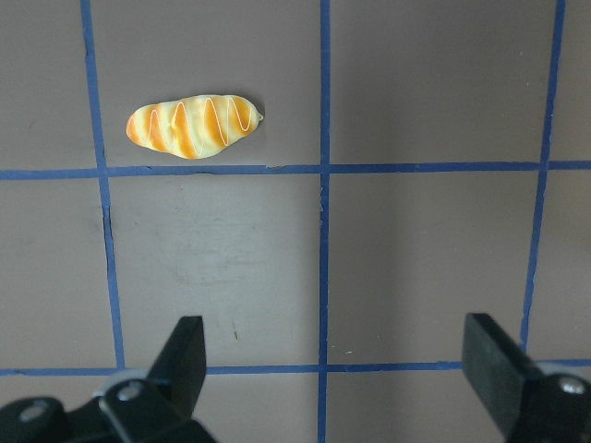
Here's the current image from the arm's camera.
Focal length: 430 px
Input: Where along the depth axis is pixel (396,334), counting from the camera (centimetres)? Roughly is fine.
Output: Depth: 51 centimetres.
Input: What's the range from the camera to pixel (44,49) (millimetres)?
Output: Around 434 millimetres.
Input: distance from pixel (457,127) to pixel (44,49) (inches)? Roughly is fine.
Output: That's roughly 17 inches.
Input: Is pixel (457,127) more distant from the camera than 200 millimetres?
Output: Yes
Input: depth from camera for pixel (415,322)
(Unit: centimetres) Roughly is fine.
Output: About 51 centimetres.
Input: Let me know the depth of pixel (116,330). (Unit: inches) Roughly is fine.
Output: That's 20 inches.
